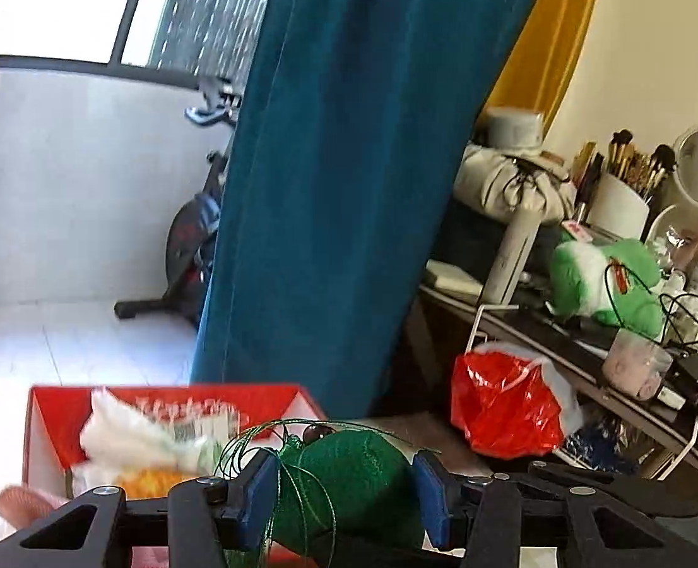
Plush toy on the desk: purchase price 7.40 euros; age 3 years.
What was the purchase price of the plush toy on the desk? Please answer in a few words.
7.40 euros
What's the camera depth reading for the point at (599, 384)? I need it in mm.
522 mm
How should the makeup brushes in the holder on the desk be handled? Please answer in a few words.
Gently, by their handles
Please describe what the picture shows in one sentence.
A gripper holds a green fabric item with loose strings above an open box, in a room with a large curtain, an exercise bike and a cluttered desk.
Is it the green pouch located at (353, 490) or the red box located at (56, 427) that's closer to the camera?
the green pouch
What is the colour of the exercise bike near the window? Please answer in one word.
Black
